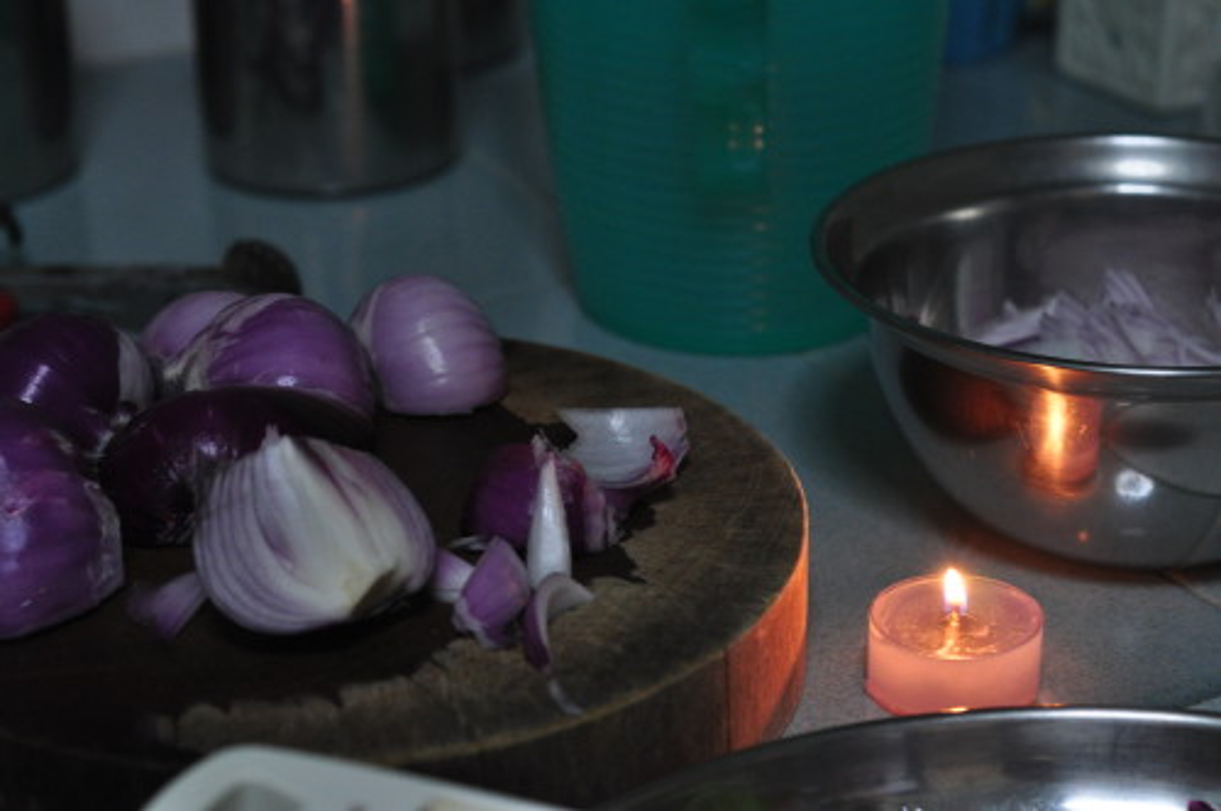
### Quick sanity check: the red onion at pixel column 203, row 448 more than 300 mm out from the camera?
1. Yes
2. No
1

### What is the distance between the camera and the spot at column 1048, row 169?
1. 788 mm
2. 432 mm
1

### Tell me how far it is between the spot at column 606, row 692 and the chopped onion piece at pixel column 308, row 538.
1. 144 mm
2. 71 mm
2

